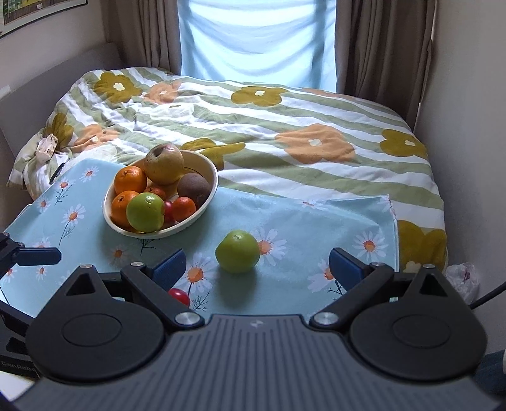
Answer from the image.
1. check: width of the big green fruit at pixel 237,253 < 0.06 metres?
yes
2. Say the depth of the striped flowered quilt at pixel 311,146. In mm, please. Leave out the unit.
784
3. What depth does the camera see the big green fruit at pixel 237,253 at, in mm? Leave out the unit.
259
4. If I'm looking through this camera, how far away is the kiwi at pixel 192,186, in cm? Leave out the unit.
34.2
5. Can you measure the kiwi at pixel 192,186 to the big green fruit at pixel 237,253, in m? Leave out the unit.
0.136
